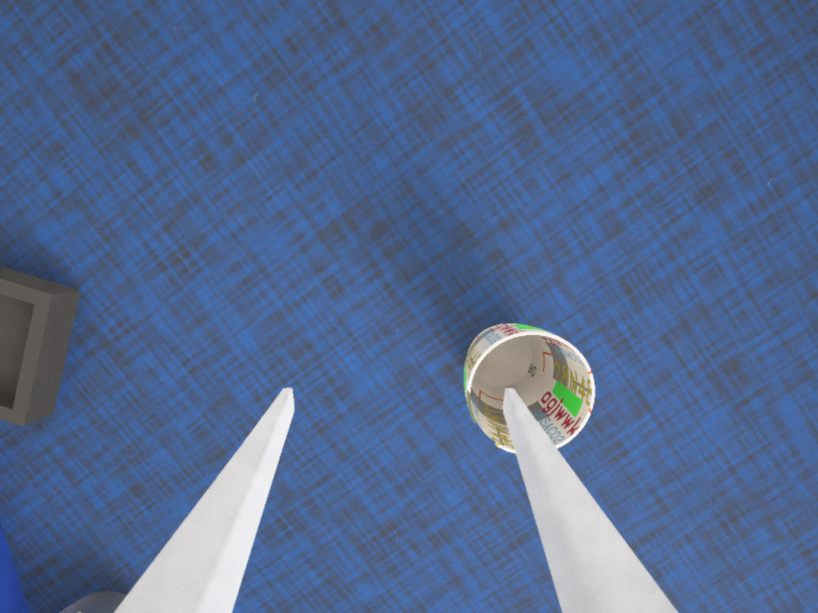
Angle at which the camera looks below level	83 degrees
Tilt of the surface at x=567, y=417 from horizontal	87 degrees
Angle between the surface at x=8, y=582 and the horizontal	90 degrees
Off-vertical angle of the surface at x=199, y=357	90 degrees
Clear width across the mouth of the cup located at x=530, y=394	46 millimetres
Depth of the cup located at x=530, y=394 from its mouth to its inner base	58 millimetres
